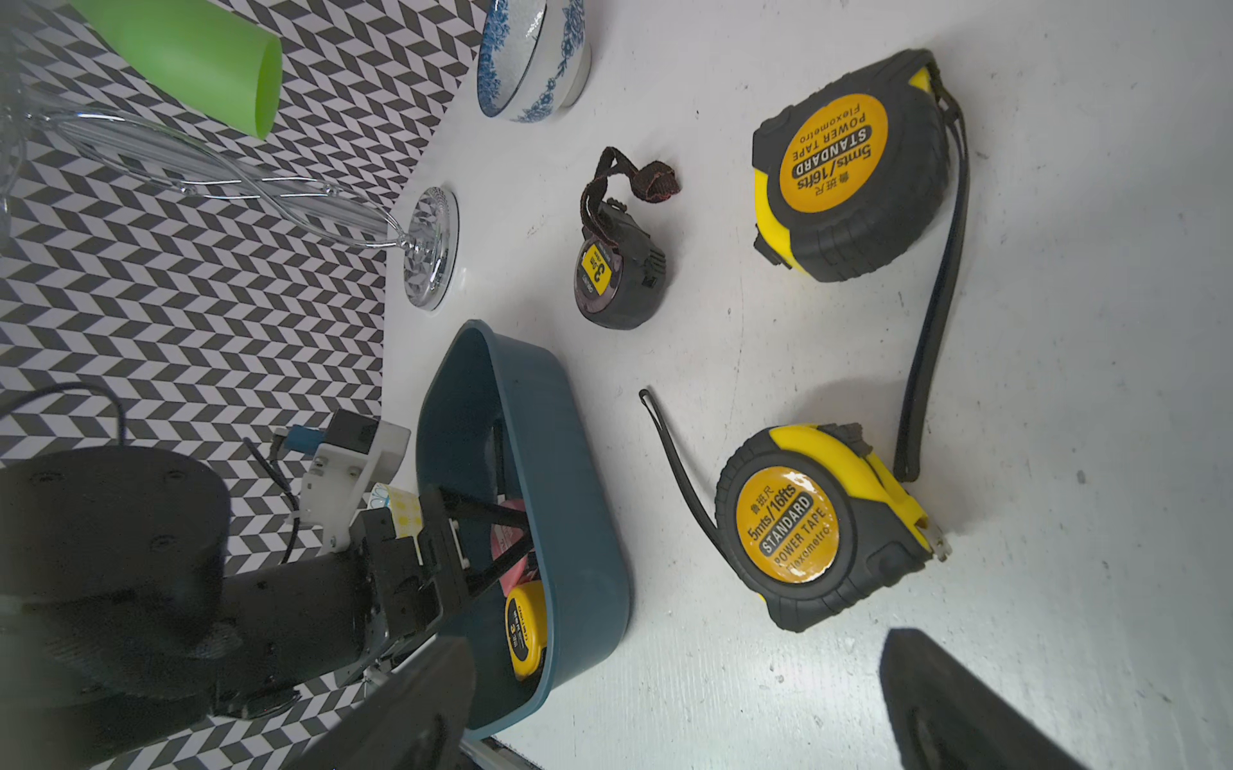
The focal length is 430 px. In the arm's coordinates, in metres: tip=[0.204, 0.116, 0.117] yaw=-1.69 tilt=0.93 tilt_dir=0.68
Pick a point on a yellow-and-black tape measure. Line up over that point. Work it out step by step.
Yellow-and-black tape measure: pixel (820, 527)
Going straight down, the gripper lands at: (813, 581)
Offset right in the picture: about 0.004 m
Offset up in the picture: about 0.018 m
Picture right, in the arm's axes = (cos(yaw), sin(yaw)) = (cos(-1.69), sin(-1.69)) = (-0.119, -0.993)
Picture up, in the arm's axes = (-sin(yaw), cos(yaw)) = (0.993, -0.119)
Move = offset right * picture right + offset up * picture up = 0.004 * (-0.119, -0.993) + 0.018 * (0.993, -0.119) = (0.017, -0.006) m
New position = tip + move = (0.204, 0.116) + (0.017, -0.006) = (0.221, 0.110) m
Length of the move = sqrt(0.017^2 + (-0.006)^2) = 0.018 m
Lined up to begin with (within 0.02 m)? 0.018 < 0.02, so yes
